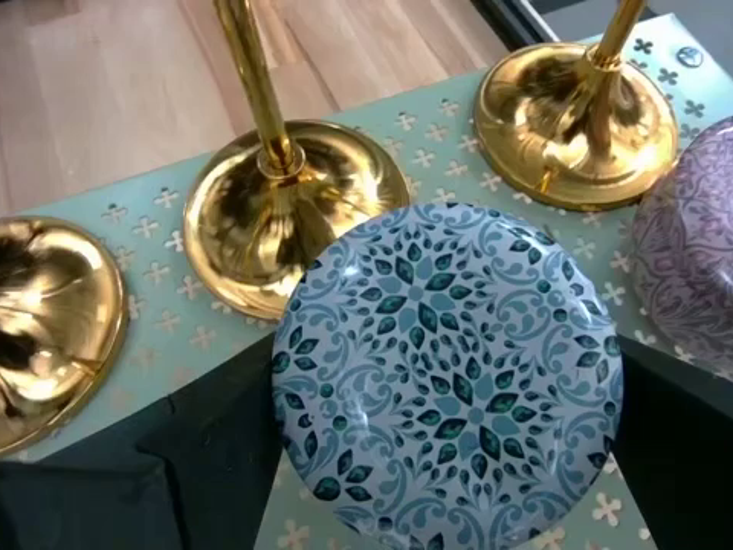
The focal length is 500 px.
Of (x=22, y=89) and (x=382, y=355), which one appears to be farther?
(x=22, y=89)

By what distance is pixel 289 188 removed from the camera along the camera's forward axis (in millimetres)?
133

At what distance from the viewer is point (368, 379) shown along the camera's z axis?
83mm

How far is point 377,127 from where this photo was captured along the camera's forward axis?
0.549 ft

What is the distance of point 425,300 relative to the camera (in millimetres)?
87

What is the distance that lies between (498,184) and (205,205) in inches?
3.52

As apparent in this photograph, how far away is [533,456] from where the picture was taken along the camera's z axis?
76mm

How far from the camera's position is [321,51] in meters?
0.368

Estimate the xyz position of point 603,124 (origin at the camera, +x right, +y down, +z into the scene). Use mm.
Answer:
(72, -46, 146)

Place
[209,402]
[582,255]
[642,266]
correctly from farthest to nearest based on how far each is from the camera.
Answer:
[582,255] → [642,266] → [209,402]

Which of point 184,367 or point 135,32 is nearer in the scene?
point 184,367

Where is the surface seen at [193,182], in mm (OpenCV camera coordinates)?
(-53, -28, 157)

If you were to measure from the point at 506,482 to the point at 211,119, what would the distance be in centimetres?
32.7

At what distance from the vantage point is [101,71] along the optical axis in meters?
0.368

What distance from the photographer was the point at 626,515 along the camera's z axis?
0.376 ft

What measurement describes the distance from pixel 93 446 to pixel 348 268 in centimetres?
4.6

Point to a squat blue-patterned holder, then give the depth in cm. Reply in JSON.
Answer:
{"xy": [449, 375], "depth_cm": 8.2}

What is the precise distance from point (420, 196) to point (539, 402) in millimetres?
90
